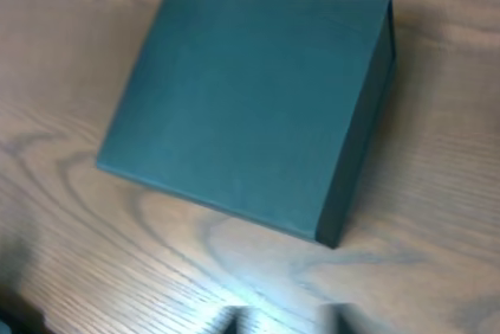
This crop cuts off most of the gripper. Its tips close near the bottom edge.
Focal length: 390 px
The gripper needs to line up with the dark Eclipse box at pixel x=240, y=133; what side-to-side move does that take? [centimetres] left by 3.2
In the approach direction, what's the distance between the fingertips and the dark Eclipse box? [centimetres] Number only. 20.3
